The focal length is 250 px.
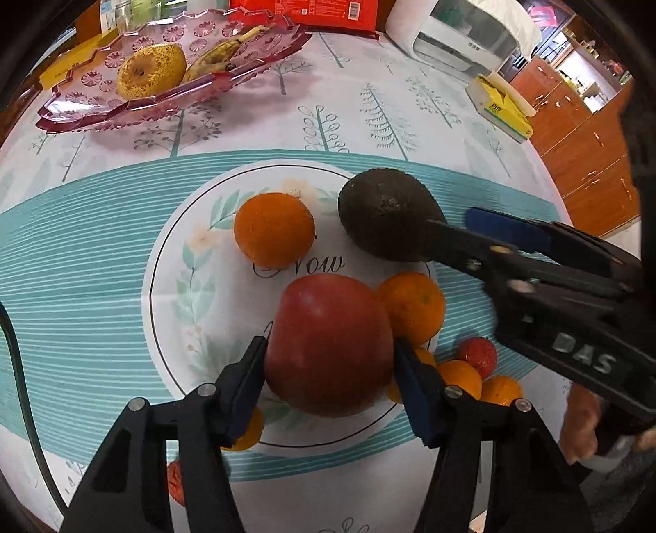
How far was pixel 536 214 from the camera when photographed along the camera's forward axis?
0.914ft

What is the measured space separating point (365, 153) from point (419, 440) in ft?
0.777

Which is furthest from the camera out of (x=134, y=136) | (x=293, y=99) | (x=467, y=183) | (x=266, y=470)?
(x=467, y=183)

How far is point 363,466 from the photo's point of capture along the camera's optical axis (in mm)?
129

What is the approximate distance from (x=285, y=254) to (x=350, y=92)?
0.236 meters

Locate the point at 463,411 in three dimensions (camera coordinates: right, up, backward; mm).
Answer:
(43, -41, -62)

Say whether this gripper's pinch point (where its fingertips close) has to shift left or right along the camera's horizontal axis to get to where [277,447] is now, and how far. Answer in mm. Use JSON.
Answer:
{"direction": "left", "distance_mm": 28}

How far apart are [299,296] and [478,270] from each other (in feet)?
0.223

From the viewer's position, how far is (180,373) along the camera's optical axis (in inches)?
4.73

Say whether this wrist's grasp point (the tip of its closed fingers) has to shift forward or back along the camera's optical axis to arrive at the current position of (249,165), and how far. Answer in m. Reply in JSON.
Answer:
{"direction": "forward", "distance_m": 0.041}

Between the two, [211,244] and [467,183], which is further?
[467,183]

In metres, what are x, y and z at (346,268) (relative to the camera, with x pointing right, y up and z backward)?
(0.013, 0.006, -0.166)

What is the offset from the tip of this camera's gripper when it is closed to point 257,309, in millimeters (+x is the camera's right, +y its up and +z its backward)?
(-40, 16, -13)

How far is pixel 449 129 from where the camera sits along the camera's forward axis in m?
0.267

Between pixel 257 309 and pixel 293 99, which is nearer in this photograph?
pixel 257 309

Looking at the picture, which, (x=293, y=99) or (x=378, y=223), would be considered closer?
(x=378, y=223)

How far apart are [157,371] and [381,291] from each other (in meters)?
0.143

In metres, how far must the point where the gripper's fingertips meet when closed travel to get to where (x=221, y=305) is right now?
0.065

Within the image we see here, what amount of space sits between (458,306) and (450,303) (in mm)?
10

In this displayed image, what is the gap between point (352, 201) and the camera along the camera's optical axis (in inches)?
5.40

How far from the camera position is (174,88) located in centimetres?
9.4

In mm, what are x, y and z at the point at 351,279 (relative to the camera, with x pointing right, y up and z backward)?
(11, -1, -105)

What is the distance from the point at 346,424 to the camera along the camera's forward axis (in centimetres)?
13.6

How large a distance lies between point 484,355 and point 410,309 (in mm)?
77

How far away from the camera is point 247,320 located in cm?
14.0

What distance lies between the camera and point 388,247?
0.463 feet

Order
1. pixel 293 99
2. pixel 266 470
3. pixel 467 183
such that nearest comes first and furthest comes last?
pixel 266 470, pixel 293 99, pixel 467 183
